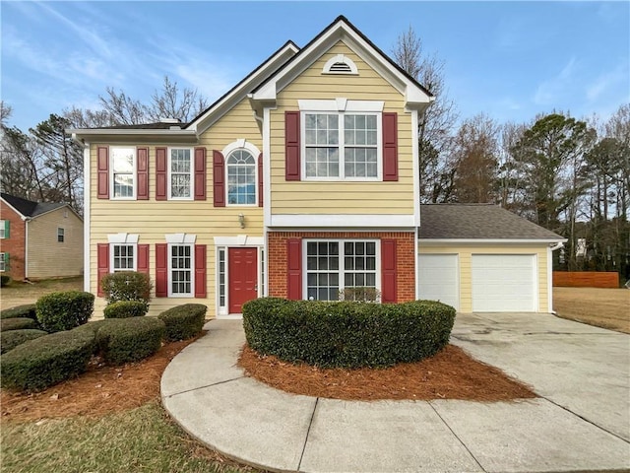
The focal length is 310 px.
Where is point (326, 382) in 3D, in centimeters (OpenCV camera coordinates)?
(17, 220, 468)

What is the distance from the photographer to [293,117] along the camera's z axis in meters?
7.34

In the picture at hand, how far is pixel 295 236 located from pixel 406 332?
337 centimetres

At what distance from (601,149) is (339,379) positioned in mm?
31381

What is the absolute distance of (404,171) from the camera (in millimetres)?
7395

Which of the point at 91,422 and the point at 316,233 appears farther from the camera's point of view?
the point at 316,233

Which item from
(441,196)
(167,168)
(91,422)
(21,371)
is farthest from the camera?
(441,196)

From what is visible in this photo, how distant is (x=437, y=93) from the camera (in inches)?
727

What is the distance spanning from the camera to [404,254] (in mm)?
7445

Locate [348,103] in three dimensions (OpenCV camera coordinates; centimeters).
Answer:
(80, -314, 739)

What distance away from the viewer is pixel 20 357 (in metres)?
4.51

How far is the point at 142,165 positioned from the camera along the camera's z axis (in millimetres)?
9969

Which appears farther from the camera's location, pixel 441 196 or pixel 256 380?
pixel 441 196

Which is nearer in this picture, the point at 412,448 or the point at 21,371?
the point at 412,448

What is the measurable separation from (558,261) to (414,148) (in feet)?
92.2

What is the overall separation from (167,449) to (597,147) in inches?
1322

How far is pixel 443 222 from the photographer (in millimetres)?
11898

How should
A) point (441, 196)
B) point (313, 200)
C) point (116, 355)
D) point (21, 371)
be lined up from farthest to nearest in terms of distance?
point (441, 196), point (313, 200), point (116, 355), point (21, 371)

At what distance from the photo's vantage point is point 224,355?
5949mm

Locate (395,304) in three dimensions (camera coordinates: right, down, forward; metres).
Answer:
(1.42, 1.21, 5.50)

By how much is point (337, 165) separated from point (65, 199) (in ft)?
108

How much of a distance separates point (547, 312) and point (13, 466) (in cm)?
1336

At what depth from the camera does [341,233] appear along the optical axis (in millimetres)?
7445
